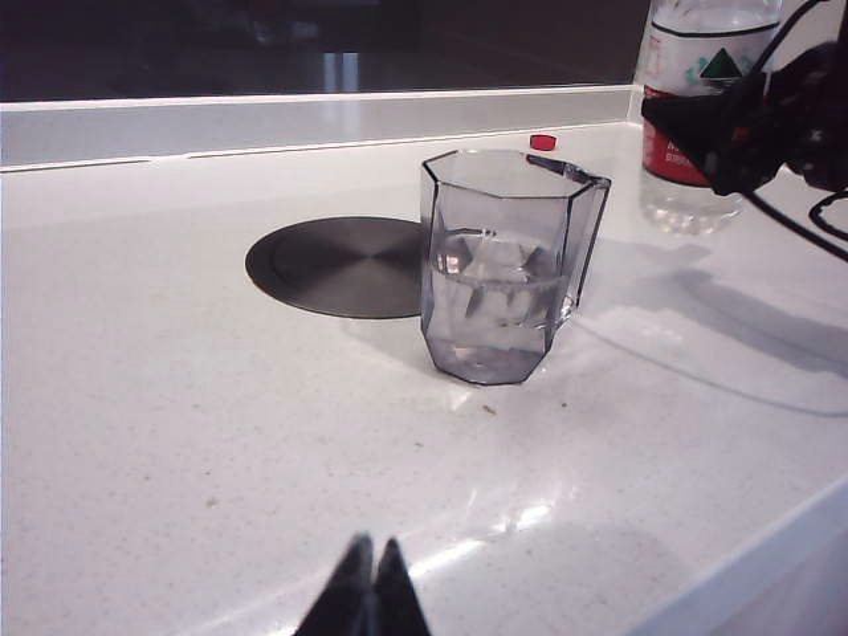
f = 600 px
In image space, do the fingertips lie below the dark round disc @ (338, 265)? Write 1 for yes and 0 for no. 1.
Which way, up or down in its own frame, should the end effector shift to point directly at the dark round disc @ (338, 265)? Down.
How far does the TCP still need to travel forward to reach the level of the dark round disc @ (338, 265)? Roughly 31.5 centimeters.
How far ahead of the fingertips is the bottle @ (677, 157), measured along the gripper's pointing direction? Roughly 30.7 centimeters.
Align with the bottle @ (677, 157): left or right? Right.
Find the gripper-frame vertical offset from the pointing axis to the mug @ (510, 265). 3.1 centimeters down.
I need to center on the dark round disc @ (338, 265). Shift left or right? Left.
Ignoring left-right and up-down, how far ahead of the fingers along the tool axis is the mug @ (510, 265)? Roughly 18.4 centimeters.
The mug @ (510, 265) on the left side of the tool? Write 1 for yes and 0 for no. 0
